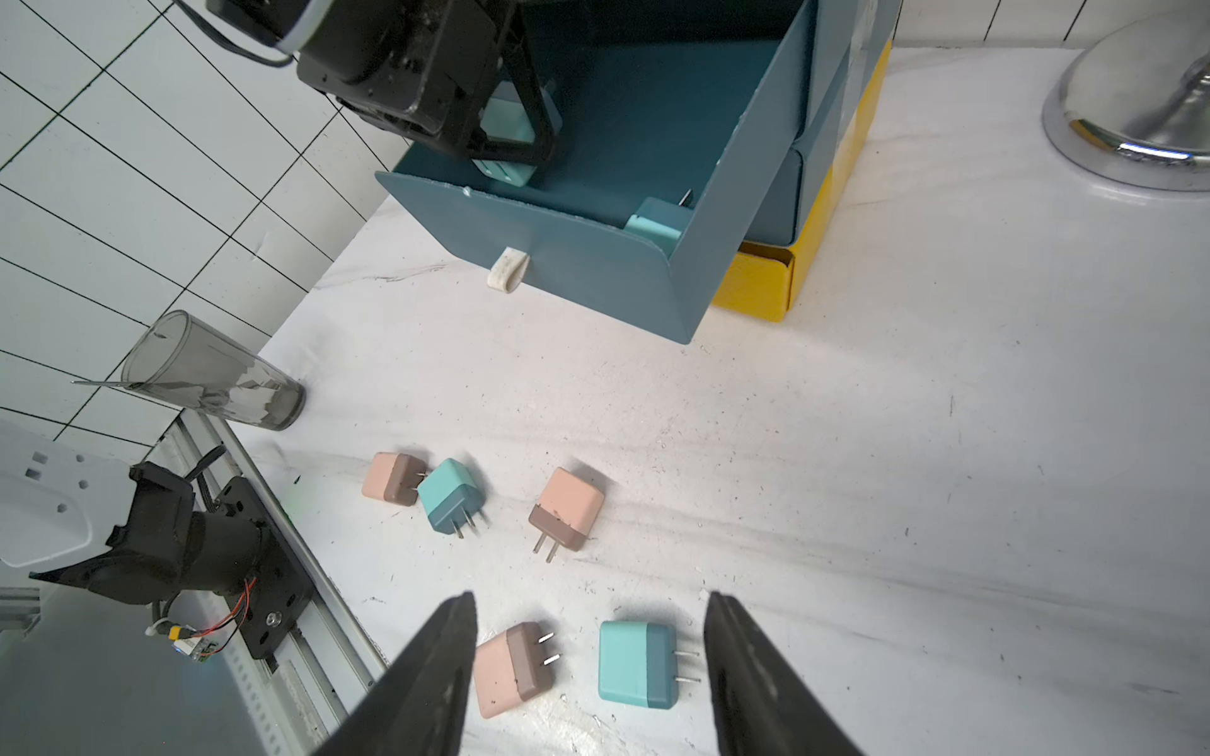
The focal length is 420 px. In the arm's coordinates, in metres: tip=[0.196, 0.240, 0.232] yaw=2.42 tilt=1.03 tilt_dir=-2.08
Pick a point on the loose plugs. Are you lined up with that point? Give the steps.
Loose plugs: at (634, 664)
Going straight down, the gripper lands at: (705, 636)
Offset right in the image ≈ -0.042 m
Offset up in the image ≈ -0.014 m
Image right, in the arm's axes = (cos(yaw), sin(yaw)) = (cos(2.42), sin(2.42)) = (-0.751, 0.661)
Image up, in the arm's axes = (-sin(yaw), cos(yaw)) = (-0.661, -0.751)
Move = offset right × image right + offset up × image up = -0.042 × (-0.751, 0.661) + (-0.014) × (-0.661, -0.751) = (0.041, -0.017) m
New position = tip + move = (0.196, 0.240) + (0.041, -0.017) = (0.237, 0.223) m
Length of the move = √(0.041² + (-0.017)²) = 0.044 m
Lined up (within 0.02 m)? 0.044 ≥ 0.02, so no
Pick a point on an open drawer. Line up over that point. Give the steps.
Open drawer: at (589, 263)
Going straight down, the gripper lands at: (705, 636)
Offset right in the image ≈ -0.009 m
Offset up in the image ≈ 0.121 m
Image right, in the arm's axes = (cos(yaw), sin(yaw)) = (cos(2.42), sin(2.42)) = (-0.751, 0.661)
Image up, in the arm's axes = (-sin(yaw), cos(yaw)) = (-0.661, -0.751)
Move = offset right × image right + offset up × image up = -0.009 × (-0.751, 0.661) + 0.121 × (-0.661, -0.751) = (-0.073, -0.097) m
New position = tip + move = (0.196, 0.240) + (-0.073, -0.097) = (0.123, 0.143) m
Length of the move = √((-0.073)² + (-0.097)²) = 0.121 m
Lined up already (within 0.02 m)? 0.121 ≥ 0.02, so no
